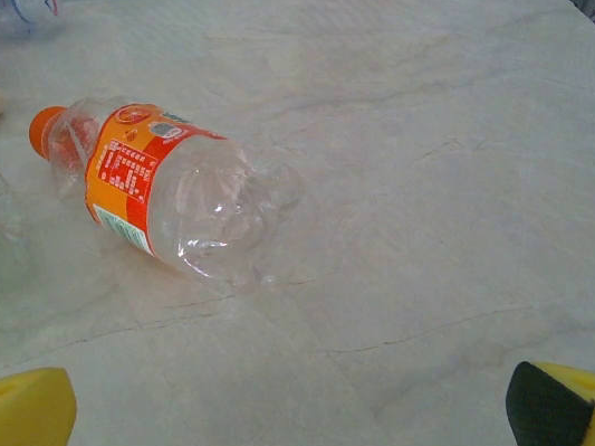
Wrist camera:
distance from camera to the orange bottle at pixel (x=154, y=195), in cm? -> 15.7
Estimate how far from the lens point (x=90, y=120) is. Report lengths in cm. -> 18.4
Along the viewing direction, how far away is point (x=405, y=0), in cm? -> 35.6
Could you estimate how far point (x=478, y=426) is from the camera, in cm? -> 15.1
